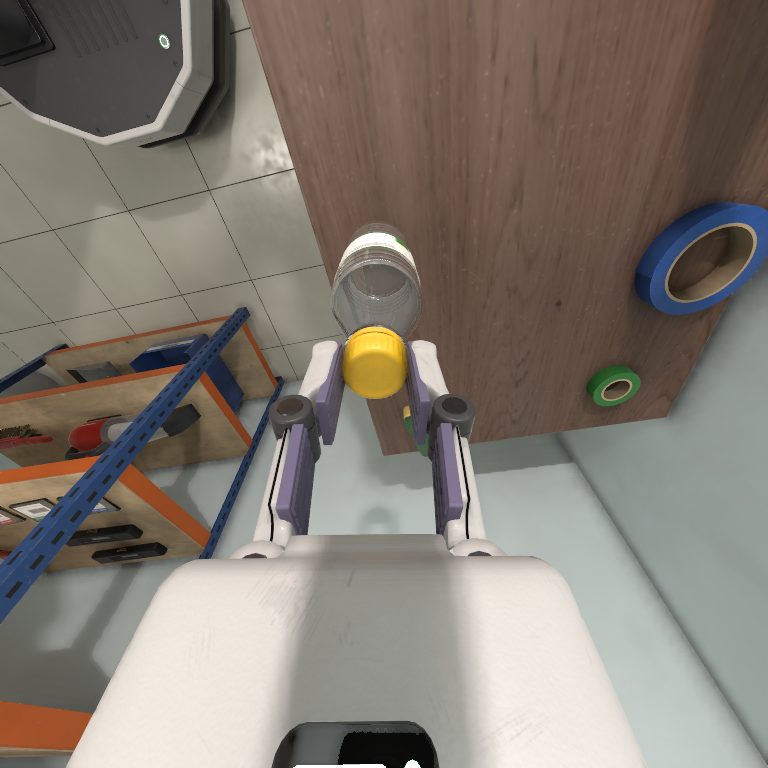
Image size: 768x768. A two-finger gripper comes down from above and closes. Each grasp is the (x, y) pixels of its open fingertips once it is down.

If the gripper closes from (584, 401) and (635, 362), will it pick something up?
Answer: Yes

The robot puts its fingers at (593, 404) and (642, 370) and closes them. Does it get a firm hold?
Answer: Yes

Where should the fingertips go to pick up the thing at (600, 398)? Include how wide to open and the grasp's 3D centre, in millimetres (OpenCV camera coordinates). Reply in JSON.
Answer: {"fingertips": [[583, 400], [638, 365]], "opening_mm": 83, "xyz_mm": [335, 0, 440]}

